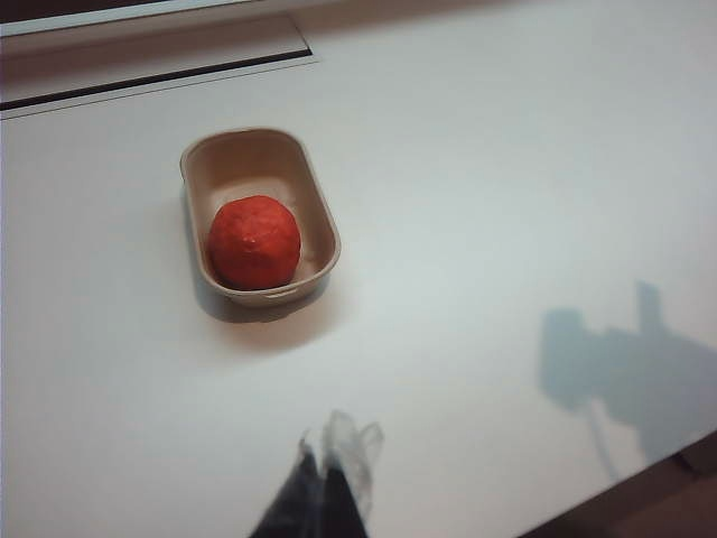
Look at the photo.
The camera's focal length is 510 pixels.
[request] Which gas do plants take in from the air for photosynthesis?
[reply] Plants take in carbon dioxide for photosynthesis.
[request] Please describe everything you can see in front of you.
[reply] A beige, rounded rectangular container sits on a plain white surface, with a red, roughly round object inside it. Dark gripper fingers with pale, translucent tips reach in from the bottom edge. A shadow falls across the right side, and a dark slot runs along the surface at the upper left.
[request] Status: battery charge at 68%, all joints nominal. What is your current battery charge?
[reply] My battery charge is 68%.
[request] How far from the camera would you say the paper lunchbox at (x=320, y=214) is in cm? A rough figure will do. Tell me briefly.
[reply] The camera is 45 cm from the paper lunchbox at (x=320, y=214).
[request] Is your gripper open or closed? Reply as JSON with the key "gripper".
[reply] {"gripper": "closed"}
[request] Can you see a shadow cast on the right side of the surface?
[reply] Yes, there is a shadow on the right side of the surface.
